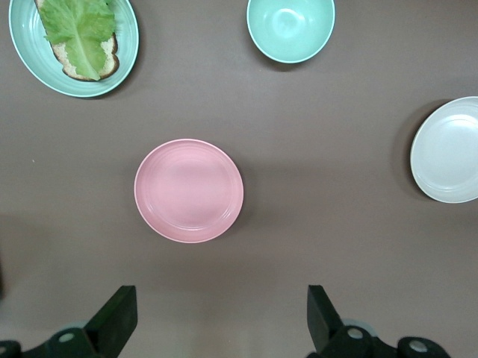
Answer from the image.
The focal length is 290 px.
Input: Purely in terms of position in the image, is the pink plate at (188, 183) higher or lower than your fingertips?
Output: higher
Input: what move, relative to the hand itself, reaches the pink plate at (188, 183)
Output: 3.5 inches to the left / 1.1 inches up / 15.2 inches forward
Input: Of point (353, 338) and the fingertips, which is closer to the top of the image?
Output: the fingertips
